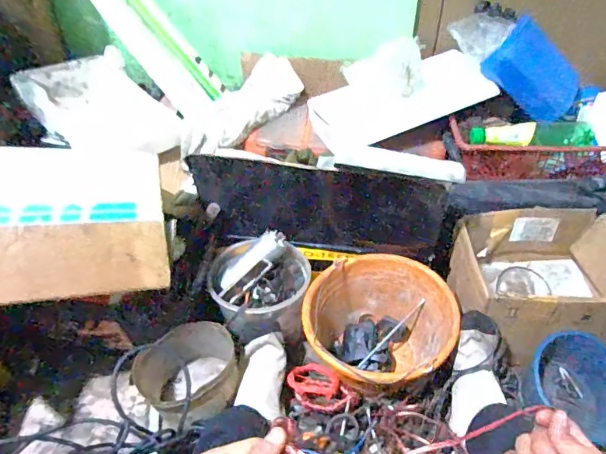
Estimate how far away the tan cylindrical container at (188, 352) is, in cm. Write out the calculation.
Edges: (141, 395), (232, 336)
Physical size ≈ 18.7 cm
Size in the image = √((232 − 141)² + (395 − 336)²) = 108 px
Focal length ≈ 460 px
Depth = focal length × physical size / size in the image = 460 × 18.7 / 108 = 79.6 cm
